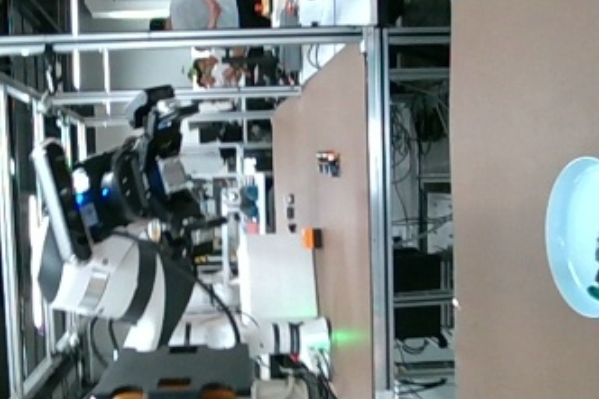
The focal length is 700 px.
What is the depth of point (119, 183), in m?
0.580
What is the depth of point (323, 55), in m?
2.607
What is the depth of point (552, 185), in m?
0.915
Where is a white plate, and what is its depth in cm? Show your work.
Position in the image: (594, 197)
Edges: (596, 159), (596, 316)
Span in the image = 316 - 159 = 157 px
Real span ≈ 17.8 cm
Distance from the camera = focal length * real span / span in the image = 700 * 17.8 / 157 = 79.4 cm
